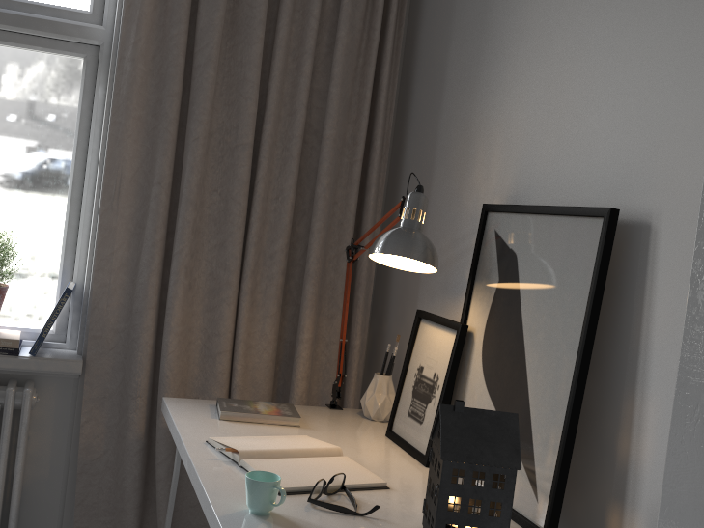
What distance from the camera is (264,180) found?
8.22 feet

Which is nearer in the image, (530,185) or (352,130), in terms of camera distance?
(530,185)

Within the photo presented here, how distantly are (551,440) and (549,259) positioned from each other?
355mm

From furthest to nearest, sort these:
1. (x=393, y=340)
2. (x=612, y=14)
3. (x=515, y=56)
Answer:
(x=393, y=340) → (x=515, y=56) → (x=612, y=14)

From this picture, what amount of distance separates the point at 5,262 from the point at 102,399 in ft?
1.59

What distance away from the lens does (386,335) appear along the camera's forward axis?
265cm

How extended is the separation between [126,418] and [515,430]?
52.8 inches

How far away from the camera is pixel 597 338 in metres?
1.65

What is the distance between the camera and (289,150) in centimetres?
254

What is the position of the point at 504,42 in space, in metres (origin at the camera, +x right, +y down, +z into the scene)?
(0.37, -0.54, 2.11)

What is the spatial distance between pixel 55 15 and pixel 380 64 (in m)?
0.99

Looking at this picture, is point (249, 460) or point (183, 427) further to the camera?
point (183, 427)

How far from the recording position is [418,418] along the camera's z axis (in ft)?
6.82

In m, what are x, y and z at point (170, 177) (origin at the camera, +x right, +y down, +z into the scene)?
(-0.52, -0.25, 2.42)

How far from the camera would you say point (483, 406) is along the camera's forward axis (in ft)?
6.16

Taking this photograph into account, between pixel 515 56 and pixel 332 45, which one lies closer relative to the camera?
pixel 515 56

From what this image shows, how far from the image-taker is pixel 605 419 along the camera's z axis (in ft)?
5.25

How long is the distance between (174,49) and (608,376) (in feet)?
4.90

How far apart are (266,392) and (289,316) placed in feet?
0.80

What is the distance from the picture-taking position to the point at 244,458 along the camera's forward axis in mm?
1788

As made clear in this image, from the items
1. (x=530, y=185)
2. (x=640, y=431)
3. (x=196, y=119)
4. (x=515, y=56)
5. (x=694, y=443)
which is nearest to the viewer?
(x=694, y=443)

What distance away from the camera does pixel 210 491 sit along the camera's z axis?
1597mm

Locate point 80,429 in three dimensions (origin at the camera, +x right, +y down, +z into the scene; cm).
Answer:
(-79, 48, 246)
